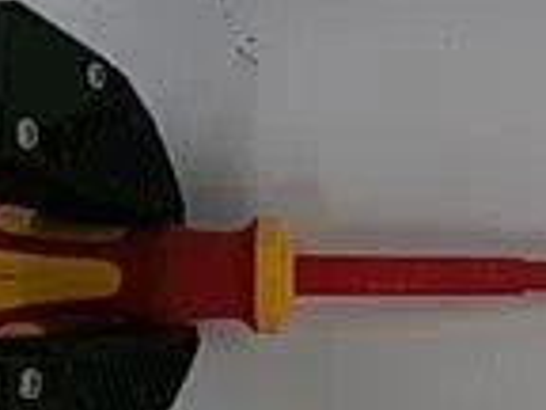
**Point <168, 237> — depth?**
18.7cm

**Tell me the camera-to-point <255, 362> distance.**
20.4cm

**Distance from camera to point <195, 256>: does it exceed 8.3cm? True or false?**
true

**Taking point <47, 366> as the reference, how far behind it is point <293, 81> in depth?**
5.0cm

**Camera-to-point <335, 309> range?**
20.1cm

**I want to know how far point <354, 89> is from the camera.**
19.7cm

